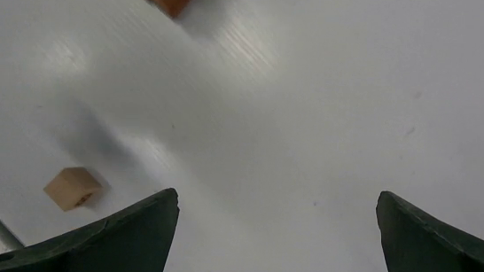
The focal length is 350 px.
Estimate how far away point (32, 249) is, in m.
0.085
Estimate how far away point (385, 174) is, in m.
0.357
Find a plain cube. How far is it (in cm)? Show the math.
Location: (74, 185)
Opposite edges: (58, 174), (85, 201)
Size in pixels = sqrt((85 - 58)^2 + (201 - 174)^2) = 38 px
Physical size: about 3.5 cm
Depth = focal length * physical size / size in pixels = 350 * 3.5 / 38 = 32.2 cm
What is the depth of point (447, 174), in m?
0.357
